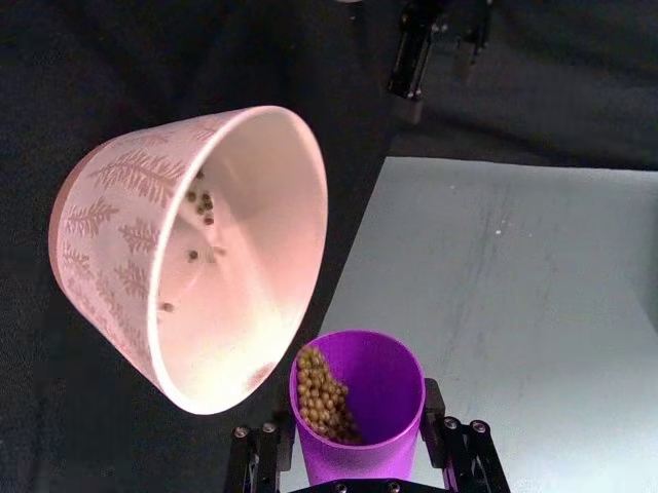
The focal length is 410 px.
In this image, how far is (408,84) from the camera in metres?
0.278

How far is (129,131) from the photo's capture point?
18.8 centimetres

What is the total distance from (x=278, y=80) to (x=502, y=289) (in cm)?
61.6

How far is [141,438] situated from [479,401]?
58.7 cm

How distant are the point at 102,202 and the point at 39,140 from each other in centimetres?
3.9

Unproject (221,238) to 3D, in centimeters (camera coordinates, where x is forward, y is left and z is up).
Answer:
(24.5, 6.4, 0.5)

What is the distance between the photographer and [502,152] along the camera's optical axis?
2.525ft

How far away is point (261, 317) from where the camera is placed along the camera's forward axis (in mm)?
230

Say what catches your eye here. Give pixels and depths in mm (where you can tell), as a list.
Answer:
- mung beans (321, 394)
- cup (379, 390): 168 mm

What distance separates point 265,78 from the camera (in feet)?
0.912

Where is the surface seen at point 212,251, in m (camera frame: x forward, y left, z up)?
(0.243, 0.070, -0.002)

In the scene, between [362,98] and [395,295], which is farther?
[395,295]

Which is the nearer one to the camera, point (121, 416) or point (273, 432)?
point (273, 432)

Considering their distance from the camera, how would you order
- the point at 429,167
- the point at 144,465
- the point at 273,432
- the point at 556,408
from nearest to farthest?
1. the point at 273,432
2. the point at 144,465
3. the point at 556,408
4. the point at 429,167

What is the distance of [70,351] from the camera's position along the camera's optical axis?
0.613 feet

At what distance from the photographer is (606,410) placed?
634 mm

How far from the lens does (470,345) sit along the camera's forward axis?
72.1 centimetres

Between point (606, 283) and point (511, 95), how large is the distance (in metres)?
0.392
